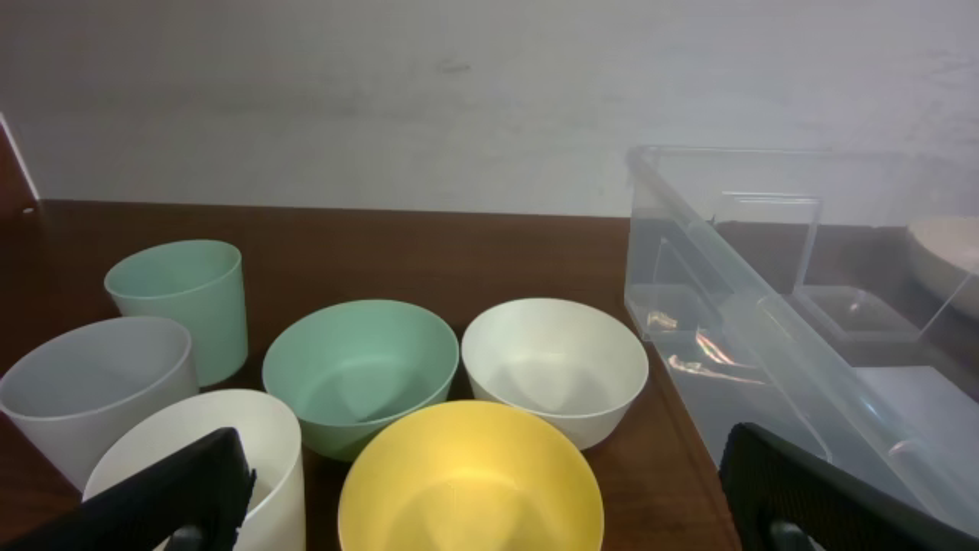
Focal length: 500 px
**Question:** Which direction, left or right, do you sweep the white cup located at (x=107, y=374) to get it farther from the gripper, as the camera sees it?
**Answer:** Left.

**Question:** A hand reaching in from which edge of the photo is less likely to knock the white cup, right or left?
**Answer:** Right.

